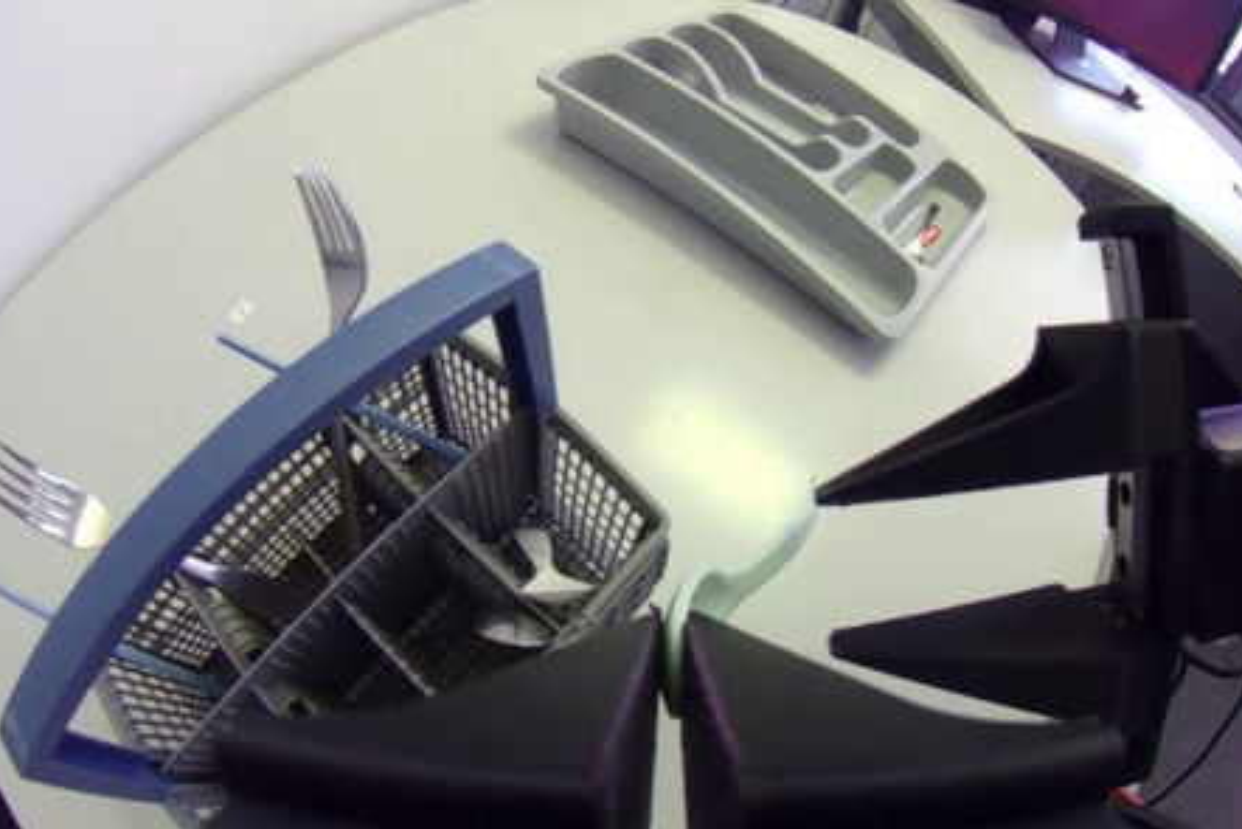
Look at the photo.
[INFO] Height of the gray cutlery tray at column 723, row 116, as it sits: 2.2 inches
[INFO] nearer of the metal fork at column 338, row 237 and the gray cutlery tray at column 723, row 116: The metal fork
